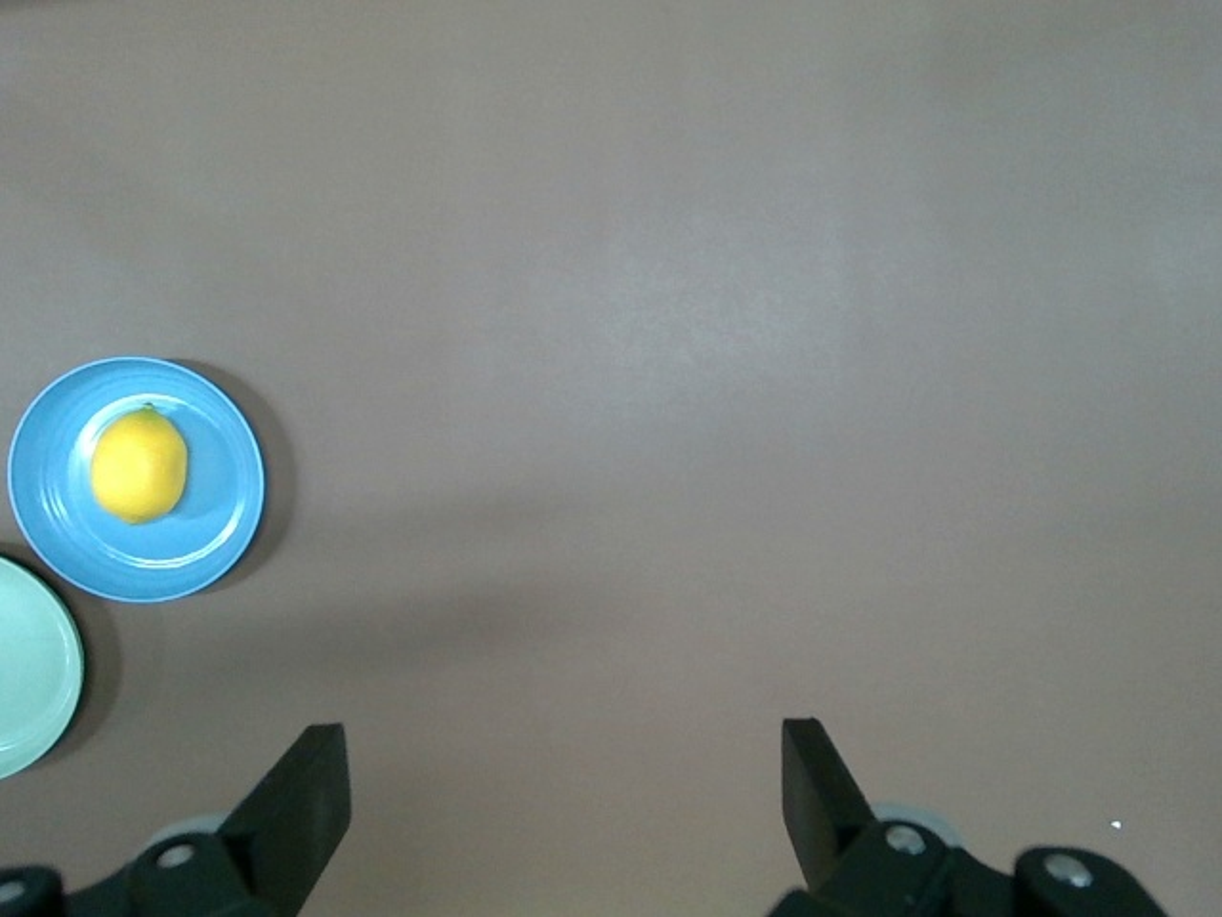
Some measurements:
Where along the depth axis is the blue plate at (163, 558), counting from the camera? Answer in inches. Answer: 23.9 inches
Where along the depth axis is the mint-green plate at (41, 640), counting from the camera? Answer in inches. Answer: 23.9 inches
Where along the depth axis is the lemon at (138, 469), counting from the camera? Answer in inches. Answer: 21.6 inches
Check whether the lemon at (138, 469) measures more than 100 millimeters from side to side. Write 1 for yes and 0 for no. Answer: 0
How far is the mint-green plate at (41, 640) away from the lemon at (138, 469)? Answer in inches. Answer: 7.7 inches
